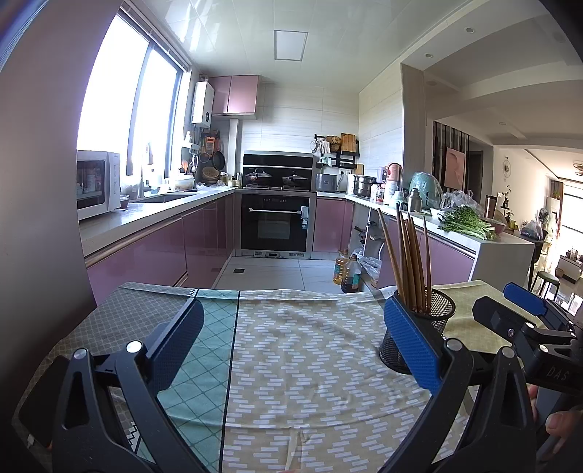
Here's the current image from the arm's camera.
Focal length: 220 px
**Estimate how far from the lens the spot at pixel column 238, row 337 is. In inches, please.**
11.9 inches.

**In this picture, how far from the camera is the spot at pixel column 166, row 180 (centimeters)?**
194.2 centimeters.

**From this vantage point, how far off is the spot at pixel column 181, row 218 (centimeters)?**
105.6 centimeters.

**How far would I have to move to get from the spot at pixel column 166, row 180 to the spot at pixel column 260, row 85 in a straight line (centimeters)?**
182.9 centimeters.

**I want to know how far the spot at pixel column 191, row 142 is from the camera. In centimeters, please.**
209.5 centimeters.

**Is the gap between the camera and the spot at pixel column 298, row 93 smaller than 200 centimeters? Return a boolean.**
False

